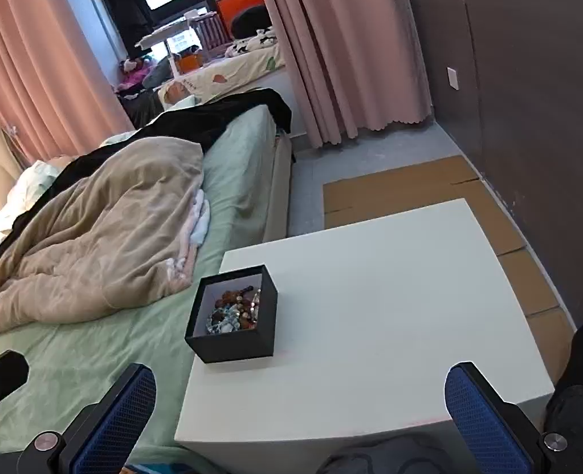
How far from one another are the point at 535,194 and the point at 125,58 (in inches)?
115.89

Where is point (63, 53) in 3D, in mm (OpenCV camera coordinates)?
(-1349, -1123, 1558)

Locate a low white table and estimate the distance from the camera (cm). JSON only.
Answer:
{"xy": [379, 296], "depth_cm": 45.4}

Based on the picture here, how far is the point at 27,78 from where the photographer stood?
1.611 meters

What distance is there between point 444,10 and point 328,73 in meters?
0.691

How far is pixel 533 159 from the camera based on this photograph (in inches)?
32.11

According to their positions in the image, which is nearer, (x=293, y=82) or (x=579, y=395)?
(x=579, y=395)

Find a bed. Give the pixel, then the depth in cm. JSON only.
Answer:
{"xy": [85, 329], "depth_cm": 61.1}

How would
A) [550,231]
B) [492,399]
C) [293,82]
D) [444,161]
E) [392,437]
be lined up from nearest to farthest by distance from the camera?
[492,399] < [392,437] < [550,231] < [444,161] < [293,82]

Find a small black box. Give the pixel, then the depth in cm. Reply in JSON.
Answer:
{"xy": [236, 346], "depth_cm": 42.7}

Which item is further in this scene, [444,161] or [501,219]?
[444,161]

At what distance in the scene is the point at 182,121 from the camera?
4.416 ft

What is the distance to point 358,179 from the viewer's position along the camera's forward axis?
5.226 feet

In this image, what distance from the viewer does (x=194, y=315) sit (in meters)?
0.464

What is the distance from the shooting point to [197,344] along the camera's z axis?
1.411 ft

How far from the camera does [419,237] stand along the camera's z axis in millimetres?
517

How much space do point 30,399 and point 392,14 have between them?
1939 millimetres

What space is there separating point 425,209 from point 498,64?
27.44 inches

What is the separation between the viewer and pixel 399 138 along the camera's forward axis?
5.885ft

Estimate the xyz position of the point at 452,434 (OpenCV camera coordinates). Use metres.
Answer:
(0.173, 0.208, 0.304)
